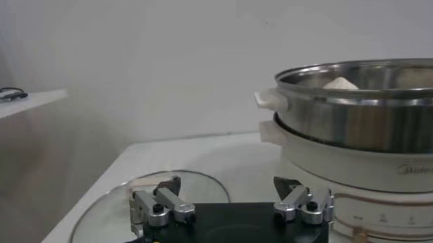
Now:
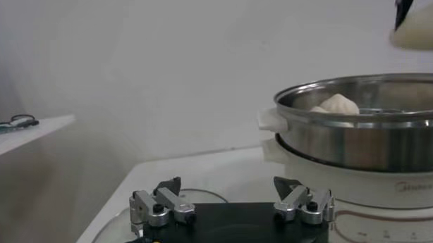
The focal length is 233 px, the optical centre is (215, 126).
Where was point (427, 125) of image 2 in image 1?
out of view
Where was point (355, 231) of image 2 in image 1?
[350, 214]
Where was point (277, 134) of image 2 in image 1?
[276, 115]
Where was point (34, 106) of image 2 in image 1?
[25, 79]
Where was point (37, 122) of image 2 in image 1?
[26, 95]
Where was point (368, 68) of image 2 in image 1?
[372, 56]
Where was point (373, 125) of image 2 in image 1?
[377, 102]
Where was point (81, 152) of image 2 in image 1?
[73, 130]
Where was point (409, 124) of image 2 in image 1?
[415, 102]
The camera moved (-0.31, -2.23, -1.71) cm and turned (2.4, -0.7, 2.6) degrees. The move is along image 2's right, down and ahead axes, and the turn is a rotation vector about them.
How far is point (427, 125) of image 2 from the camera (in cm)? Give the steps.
Same point in image 1: out of view, so can't triangulate
Estimated depth ~ 24.4 cm
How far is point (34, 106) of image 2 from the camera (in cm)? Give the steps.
Same point in image 1: (25, 79)
Lens distortion: small
Corrected for the turn = (25, 79) rotated by (-2.4, 0.7, -2.6) degrees = (29, 98)
Shift in y = 98 - 106 = -8 px, too small to triangulate
Estimated depth ~ 73.6 cm
